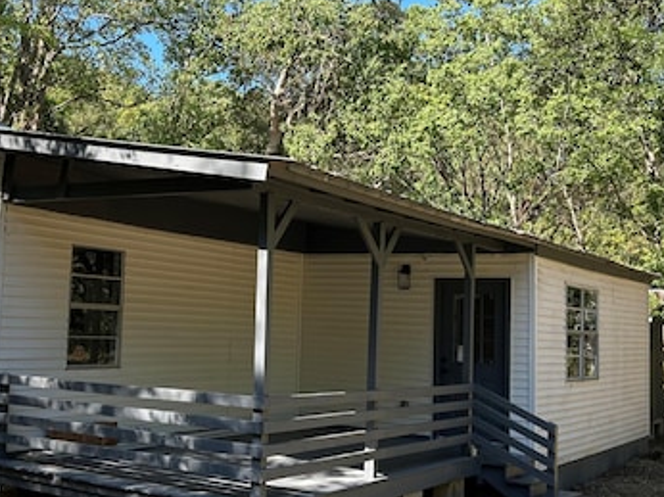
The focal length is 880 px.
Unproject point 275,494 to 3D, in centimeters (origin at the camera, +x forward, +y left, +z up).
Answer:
(654, 43, -184)

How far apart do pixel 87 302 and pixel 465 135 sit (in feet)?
36.5

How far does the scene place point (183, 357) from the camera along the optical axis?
9.68 meters

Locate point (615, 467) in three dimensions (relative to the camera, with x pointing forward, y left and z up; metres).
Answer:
(12.21, -3.83, -2.97)

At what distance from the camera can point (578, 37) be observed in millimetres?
18472

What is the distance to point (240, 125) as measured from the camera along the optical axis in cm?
2585

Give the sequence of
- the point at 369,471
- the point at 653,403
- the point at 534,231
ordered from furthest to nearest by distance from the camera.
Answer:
the point at 534,231
the point at 653,403
the point at 369,471

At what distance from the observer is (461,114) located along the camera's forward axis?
18.1 meters

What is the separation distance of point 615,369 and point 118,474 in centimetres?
798

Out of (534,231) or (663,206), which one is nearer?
(663,206)

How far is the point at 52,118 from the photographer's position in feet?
77.7

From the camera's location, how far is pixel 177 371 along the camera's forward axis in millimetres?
9568

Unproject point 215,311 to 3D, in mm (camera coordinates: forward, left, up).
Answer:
(10207, 1363, -742)

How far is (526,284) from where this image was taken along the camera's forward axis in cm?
984

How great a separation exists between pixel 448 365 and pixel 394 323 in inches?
34.0

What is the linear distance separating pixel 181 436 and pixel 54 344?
2.24 metres

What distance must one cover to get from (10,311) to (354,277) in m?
5.06

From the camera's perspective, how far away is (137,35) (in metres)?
21.9

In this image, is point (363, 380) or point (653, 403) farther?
point (653, 403)

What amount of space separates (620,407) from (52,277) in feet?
27.7

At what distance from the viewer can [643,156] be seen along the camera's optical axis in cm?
1696

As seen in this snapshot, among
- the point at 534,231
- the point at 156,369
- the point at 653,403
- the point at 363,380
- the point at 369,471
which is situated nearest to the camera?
the point at 369,471
